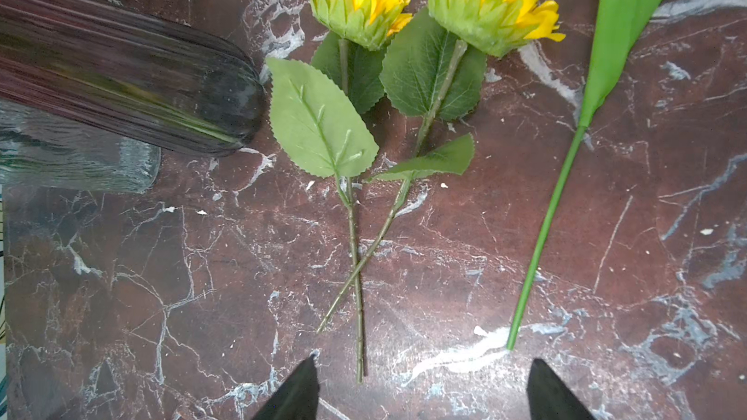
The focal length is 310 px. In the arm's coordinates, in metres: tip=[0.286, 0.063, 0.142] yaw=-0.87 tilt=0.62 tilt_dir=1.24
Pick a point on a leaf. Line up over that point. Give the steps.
Leaf: at (322, 134)
Where the gripper would land: (486, 286)
Offset right in the picture ≈ -0.114 m
Offset up in the picture ≈ 0.101 m
Picture right, in the arm's axes = (cos(yaw), sin(yaw)) = (cos(-0.87), sin(-0.87)) = (0.645, -0.764)
Picture up, in the arm's axes = (-sin(yaw), cos(yaw)) = (0.764, 0.645)
Move = offset right × picture right + offset up × picture up = -0.114 × (0.645, -0.764) + 0.101 × (0.764, 0.645) = (0.004, 0.152) m
New position = tip + move = (0.286, 0.063) + (0.004, 0.152) = (0.290, 0.215) m
Length of the move = √(0.004² + 0.152²) = 0.152 m
Already lined up (within 0.02 m)? 0.152 ≥ 0.02, so no
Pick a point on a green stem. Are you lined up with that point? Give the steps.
Green stem: at (580, 131)
Where the gripper would land: (486, 286)
Offset right in the picture ≈ 0.059 m
Offset up in the picture ≈ 0.097 m
Picture right, in the arm's axes = (cos(yaw), sin(yaw)) = (cos(-0.87), sin(-0.87)) = (0.645, -0.764)
Picture up, in the arm's axes = (-sin(yaw), cos(yaw)) = (0.764, 0.645)
Move = offset right × picture right + offset up × picture up = 0.059 × (0.645, -0.764) + 0.097 × (0.764, 0.645) = (0.112, 0.017) m
New position = tip + move = (0.286, 0.063) + (0.112, 0.017) = (0.398, 0.080) m
Length of the move = √(0.112² + 0.017²) = 0.113 m
Lined up (within 0.02 m)? 0.113 ≥ 0.02, so no
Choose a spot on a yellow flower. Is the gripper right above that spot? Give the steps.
Yellow flower: at (490, 9)
Where the gripper would land: (486, 286)
Offset right in the picture ≈ 0.011 m
Offset up in the picture ≈ 0.149 m
Picture right, in the arm's axes = (cos(yaw), sin(yaw)) = (cos(-0.87), sin(-0.87)) = (0.645, -0.764)
Picture up, in the arm's axes = (-sin(yaw), cos(yaw)) = (0.764, 0.645)
Move = offset right × picture right + offset up × picture up = 0.011 × (0.645, -0.764) + 0.149 × (0.764, 0.645) = (0.121, 0.088) m
New position = tip + move = (0.286, 0.063) + (0.121, 0.088) = (0.407, 0.151) m
Length of the move = √(0.121² + 0.088²) = 0.150 m
Lined up (within 0.02 m)? 0.150 ≥ 0.02, so no
